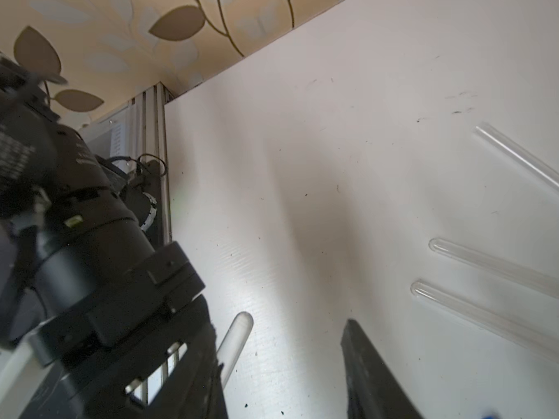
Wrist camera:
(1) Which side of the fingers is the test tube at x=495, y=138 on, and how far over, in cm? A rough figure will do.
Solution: 24 cm to the right
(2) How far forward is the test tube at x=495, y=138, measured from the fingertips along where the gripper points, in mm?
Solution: 231 mm
